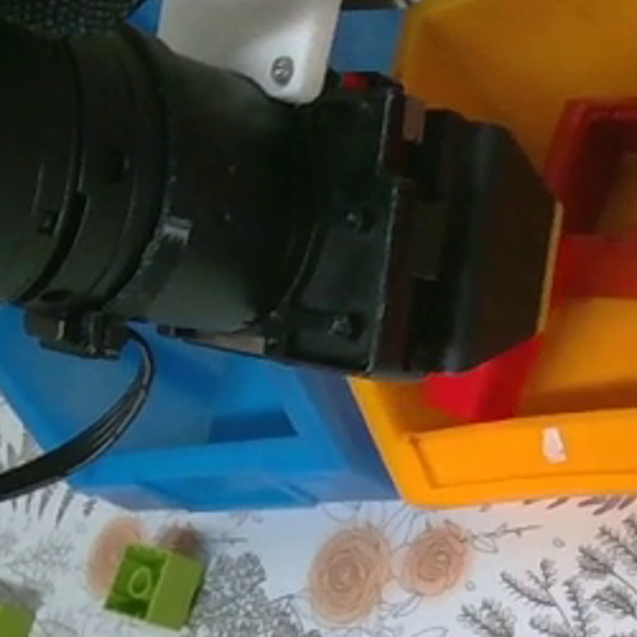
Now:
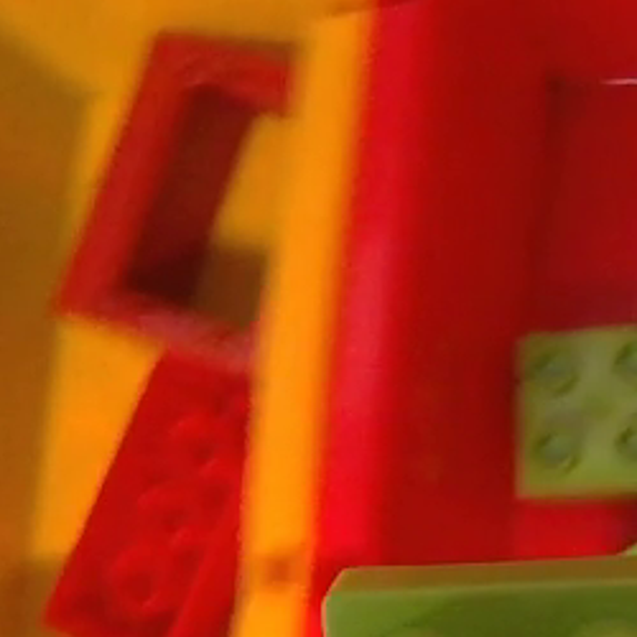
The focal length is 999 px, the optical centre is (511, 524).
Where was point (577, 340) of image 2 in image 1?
out of view
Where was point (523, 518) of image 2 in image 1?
out of view
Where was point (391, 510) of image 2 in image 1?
out of view
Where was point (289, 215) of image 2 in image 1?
out of view
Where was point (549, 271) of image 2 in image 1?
out of view
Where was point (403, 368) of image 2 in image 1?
out of view
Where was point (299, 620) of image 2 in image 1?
out of view
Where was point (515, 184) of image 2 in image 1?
out of view
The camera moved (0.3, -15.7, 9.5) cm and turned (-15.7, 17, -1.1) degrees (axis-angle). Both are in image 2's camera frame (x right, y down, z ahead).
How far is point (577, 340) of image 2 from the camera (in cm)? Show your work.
In image 1: out of view, so can't triangulate
Estimated depth ≈ 19.4 cm
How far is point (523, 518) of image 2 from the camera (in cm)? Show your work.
In image 1: out of view, so can't triangulate
Estimated depth ≈ 20.9 cm
